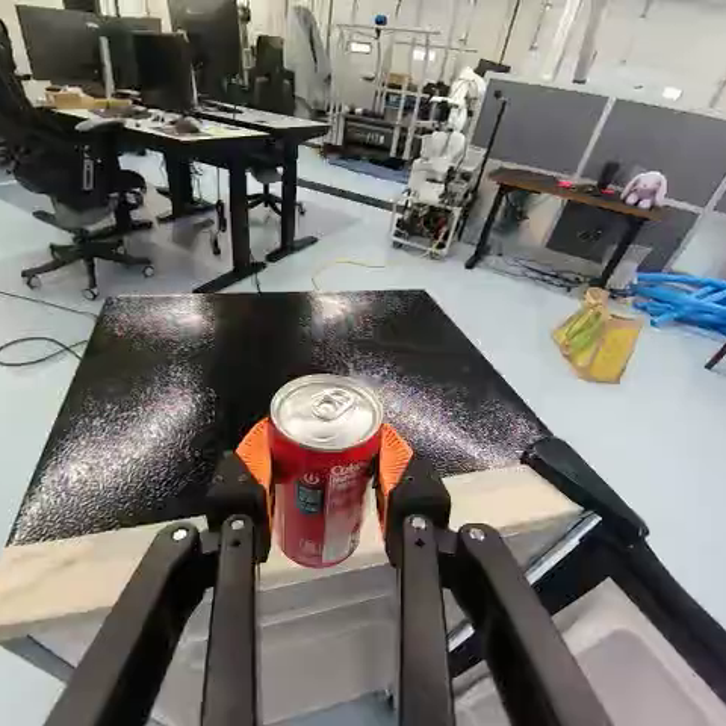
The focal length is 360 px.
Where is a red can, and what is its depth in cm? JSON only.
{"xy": [327, 416], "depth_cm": 13.2}
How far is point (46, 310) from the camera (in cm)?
174.5
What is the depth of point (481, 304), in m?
2.35
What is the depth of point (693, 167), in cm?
227.2
